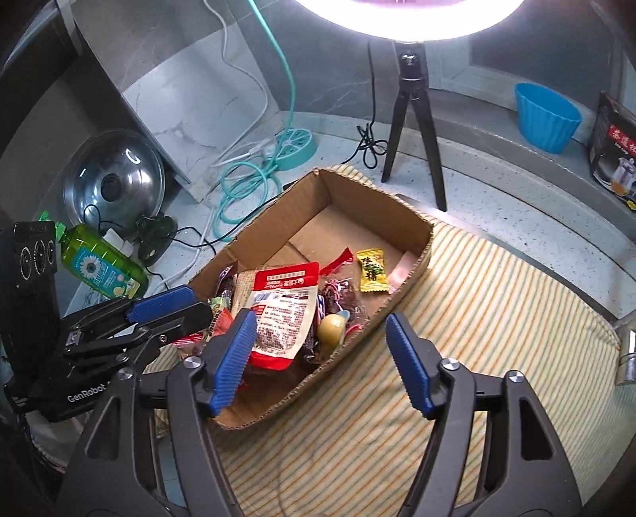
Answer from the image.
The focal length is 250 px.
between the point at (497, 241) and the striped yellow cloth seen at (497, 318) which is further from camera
the point at (497, 241)
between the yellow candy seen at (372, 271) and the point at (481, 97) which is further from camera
the point at (481, 97)
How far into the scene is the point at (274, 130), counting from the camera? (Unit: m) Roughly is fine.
0.57 meters
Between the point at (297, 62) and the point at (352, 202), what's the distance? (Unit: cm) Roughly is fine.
35 centimeters
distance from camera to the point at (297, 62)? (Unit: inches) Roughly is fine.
15 inches
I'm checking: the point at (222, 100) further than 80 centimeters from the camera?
no
